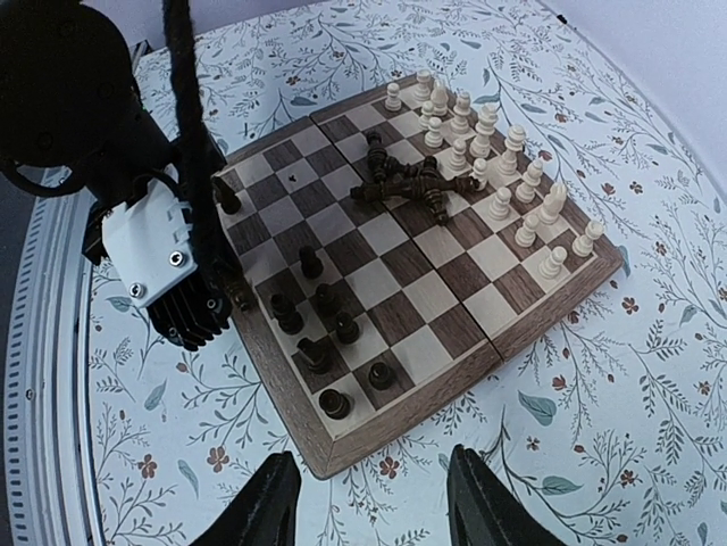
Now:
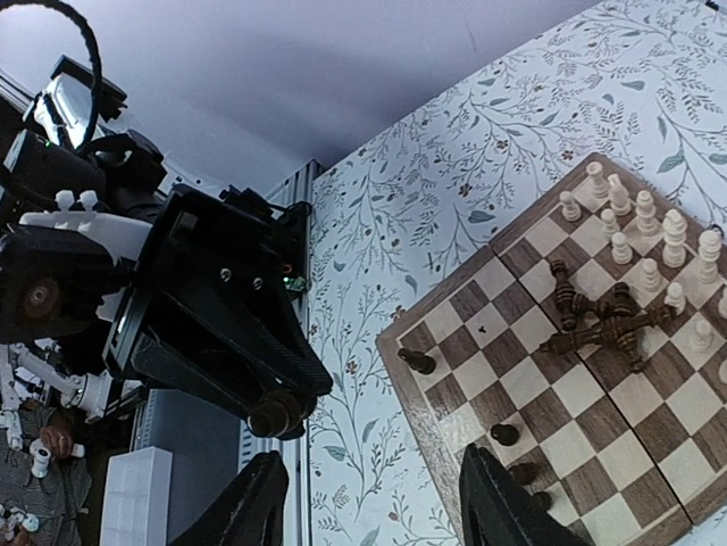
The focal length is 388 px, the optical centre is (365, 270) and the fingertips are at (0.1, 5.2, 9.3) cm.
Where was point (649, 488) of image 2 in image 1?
[456, 322]
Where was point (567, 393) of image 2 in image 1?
[372, 234]
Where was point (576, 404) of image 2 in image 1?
[381, 244]
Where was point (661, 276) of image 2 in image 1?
[467, 162]
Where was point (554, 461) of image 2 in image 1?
[360, 293]
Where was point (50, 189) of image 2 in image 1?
out of view
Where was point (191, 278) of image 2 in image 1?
out of view
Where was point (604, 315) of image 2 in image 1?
[413, 175]
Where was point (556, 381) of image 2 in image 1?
[362, 224]
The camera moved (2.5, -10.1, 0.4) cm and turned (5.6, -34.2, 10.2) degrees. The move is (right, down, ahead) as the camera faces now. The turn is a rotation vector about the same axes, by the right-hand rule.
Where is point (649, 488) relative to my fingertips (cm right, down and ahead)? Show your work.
In image 1: (456, 322)
Lens distortion: too large to triangulate
Depth ≈ 16.7 cm
Right of the camera ≈ 17.4 cm
Down from the camera ≈ 13.4 cm
From the fingertips = (right, down, depth) − fingertips = (17.4, 13.4, 16.7) − (0.1, 5.2, 9.3) = (17.3, 8.2, 7.4) cm
Between the fingers? no
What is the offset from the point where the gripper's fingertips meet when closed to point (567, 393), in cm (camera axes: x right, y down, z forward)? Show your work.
In image 1: (372, 234)
Lens distortion: too large to triangulate
Depth ≈ 23.6 cm
Right of the camera ≈ 14.1 cm
Down from the camera ≈ 8.6 cm
From the fingertips = (right, down, depth) − fingertips = (14.1, 8.6, 23.6) − (0.1, 5.2, 9.3) = (14.0, 3.4, 14.3) cm
Between the fingers? no
